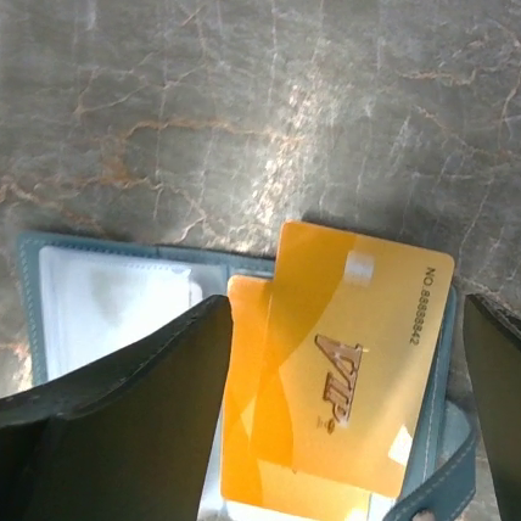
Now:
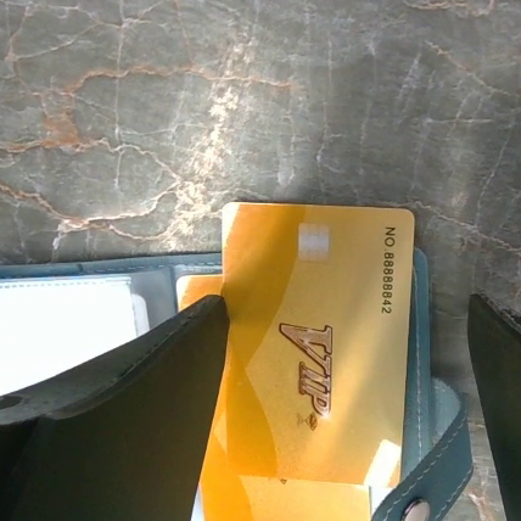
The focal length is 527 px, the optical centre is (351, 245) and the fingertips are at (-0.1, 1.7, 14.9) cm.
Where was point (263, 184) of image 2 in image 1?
[274, 222]
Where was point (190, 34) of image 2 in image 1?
[218, 95]
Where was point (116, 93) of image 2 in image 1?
[157, 141]
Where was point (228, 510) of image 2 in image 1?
[242, 486]
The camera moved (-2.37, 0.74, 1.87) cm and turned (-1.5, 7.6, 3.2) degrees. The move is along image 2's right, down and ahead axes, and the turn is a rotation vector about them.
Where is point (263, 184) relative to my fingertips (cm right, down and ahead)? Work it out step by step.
Same point in image 1: (274, 222)
Lens distortion: small
Corrected for the turn = (274, 222) rotated by (1.5, -7.6, -3.2) degrees = (199, 214)
Disparity in x = 199 − 263 = -64 px
Pixels from centre = 199 − 351 = -152 px
Depth = (focal length × move right − pixels from centre × move ahead) / disparity = (527 × (-2.37) − (-152) × 1.87) / (-64) = (-1248.99 − (-284.24)) / (-64) = -964.75 / (-64) = 15.1 cm
Right of the camera = (x − centre x) × depth / focal length = (263 − 351) × 15.1 / 527 = -2.5 cm
Down from the camera = (y − centre y) × depth / focal length = (184 − 245) × 15.1 / 527 = -1.7 cm
From the fingertips = (right, down, depth) − fingertips = (-2.5, -1.7, 15.1) − (-0.1, 1.7, 14.9) = (-2.4, -3.4, 0.2) cm
Between the fingers? no
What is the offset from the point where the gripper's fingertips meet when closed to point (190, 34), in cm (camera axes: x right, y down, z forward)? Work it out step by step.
Same point in image 1: (218, 95)
Lens distortion: small
Corrected for the turn = (218, 95) rotated by (1.5, -7.6, -3.2) degrees = (130, 83)
Disparity in x = 130 − 190 = -60 px
Pixels from centre = 130 − 351 = -221 px
Depth = (focal length × move right − pixels from centre × move ahead) / disparity = (527 × (-2.37) − (-221) × 1.87) / (-60) = (-1248.99 − (-413.27)) / (-60) = -835.72 / (-60) = 13.9 cm
Right of the camera = (x − centre x) × depth / focal length = (190 − 351) × 13.9 / 527 = -4.2 cm
Down from the camera = (y − centre y) × depth / focal length = (34 − 245) × 13.9 / 527 = -5.6 cm
From the fingertips = (right, down, depth) − fingertips = (-4.2, -5.6, 13.9) − (-0.1, 1.7, 14.9) = (-4.1, -7.3, -1.0) cm
Between the fingers? no
